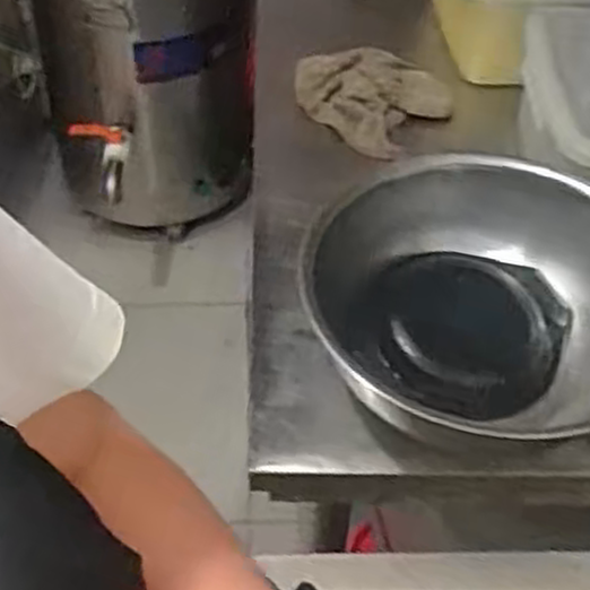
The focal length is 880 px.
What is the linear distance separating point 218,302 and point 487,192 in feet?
3.777

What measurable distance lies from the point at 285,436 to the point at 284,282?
17.6cm

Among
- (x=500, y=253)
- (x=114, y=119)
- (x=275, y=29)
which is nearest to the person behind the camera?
(x=500, y=253)

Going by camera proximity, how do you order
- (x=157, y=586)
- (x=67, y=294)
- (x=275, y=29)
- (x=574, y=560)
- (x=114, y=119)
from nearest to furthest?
(x=67, y=294), (x=157, y=586), (x=574, y=560), (x=275, y=29), (x=114, y=119)

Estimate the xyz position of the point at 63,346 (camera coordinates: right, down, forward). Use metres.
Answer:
(-0.084, 0.019, 0.316)

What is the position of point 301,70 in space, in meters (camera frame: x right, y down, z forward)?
(0.008, -0.279, 1.083)

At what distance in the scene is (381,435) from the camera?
0.730 m

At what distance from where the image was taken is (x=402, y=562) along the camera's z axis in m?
0.658

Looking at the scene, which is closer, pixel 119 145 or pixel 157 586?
pixel 157 586

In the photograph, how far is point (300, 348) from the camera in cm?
78.9

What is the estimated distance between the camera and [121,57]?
1661 millimetres

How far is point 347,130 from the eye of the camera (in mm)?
1004

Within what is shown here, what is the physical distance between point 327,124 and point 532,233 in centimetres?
30.6

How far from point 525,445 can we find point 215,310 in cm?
123.6

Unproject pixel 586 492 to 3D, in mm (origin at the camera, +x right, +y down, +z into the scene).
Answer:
(242, 163, 757)

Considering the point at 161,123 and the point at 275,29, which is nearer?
the point at 275,29

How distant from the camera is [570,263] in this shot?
2.641 ft

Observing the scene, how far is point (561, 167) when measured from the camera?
801mm

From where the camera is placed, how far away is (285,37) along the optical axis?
136.3cm

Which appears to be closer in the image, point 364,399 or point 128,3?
point 364,399

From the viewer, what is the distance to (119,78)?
170.9 centimetres

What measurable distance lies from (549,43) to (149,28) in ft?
2.896

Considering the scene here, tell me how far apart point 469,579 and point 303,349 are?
0.236m
